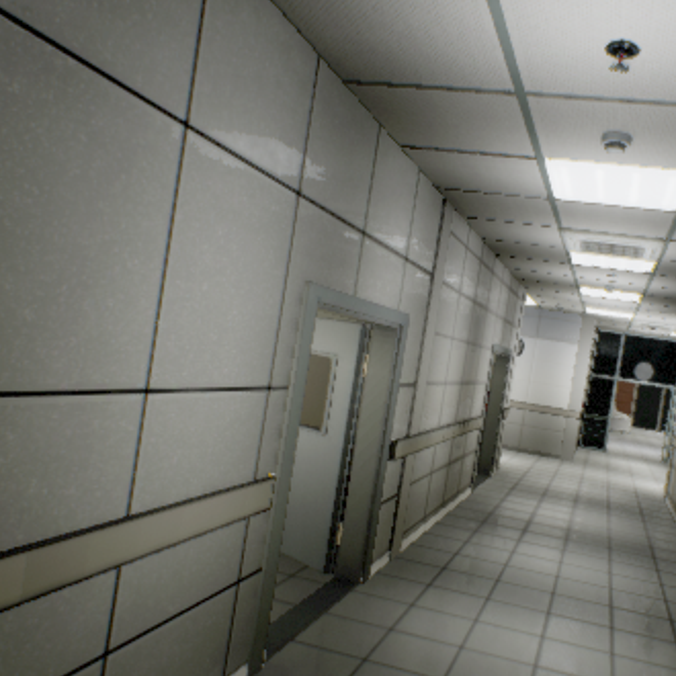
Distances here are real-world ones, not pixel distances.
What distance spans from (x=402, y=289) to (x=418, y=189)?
0.80m

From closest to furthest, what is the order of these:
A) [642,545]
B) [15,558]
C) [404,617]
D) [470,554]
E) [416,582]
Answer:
[15,558], [404,617], [416,582], [470,554], [642,545]

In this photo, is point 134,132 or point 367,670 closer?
point 134,132

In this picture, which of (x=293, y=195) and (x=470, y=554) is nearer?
(x=293, y=195)

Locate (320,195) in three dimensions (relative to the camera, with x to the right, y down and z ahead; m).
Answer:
(-0.06, -0.77, 3.69)

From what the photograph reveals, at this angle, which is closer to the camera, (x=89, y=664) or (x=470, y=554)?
(x=89, y=664)

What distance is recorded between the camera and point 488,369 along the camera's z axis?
9160 millimetres

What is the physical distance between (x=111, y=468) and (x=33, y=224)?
2.93 ft

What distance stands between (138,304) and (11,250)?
1.75ft

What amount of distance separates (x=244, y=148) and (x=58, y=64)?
97 centimetres

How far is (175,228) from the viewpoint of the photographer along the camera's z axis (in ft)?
8.70

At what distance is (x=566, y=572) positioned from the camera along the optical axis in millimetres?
5984

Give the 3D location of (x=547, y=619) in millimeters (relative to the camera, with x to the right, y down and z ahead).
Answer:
(1633, 2197, 4786)

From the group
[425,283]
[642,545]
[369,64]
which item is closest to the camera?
[369,64]

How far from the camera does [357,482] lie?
5.21 metres

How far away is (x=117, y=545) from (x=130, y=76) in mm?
1607

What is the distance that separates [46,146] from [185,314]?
842 millimetres

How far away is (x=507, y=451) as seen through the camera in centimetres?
1412

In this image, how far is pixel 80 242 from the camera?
2.26m

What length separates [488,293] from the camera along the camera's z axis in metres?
8.34

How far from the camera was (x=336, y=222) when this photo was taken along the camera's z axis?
12.9ft

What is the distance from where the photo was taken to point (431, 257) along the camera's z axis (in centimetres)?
576

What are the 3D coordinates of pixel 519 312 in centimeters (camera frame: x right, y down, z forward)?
(320, -44, 1113)
